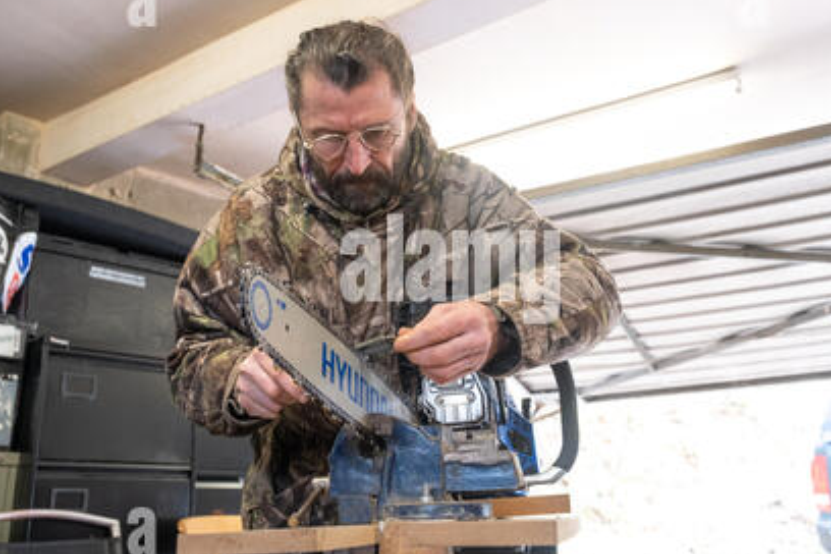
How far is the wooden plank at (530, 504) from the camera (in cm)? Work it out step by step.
Endpoints: (491, 508), (570, 502)
Physical size ≈ 9.2 cm
Size in the image = √((570 − 491)² + (508 − 502)²) = 79 px
Focal length ≈ 740 px
Distance from the camera = focal length × physical size / size in the image = 740 × 9.2 / 79 = 86.2 cm
